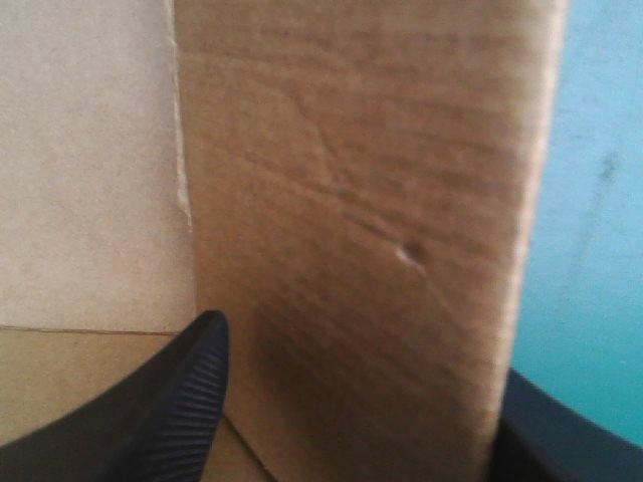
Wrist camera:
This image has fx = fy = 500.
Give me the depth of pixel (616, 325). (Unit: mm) Approximately 194 mm.
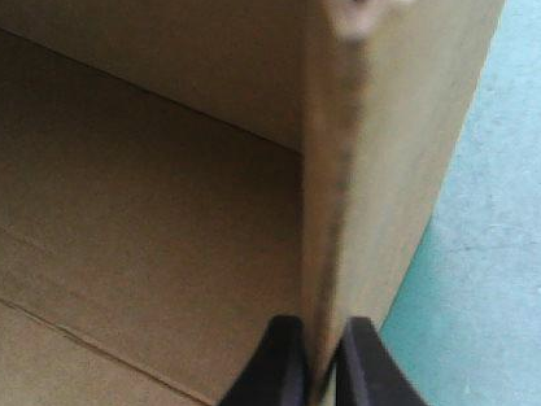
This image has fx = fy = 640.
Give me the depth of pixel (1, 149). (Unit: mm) Approximately 288 mm.
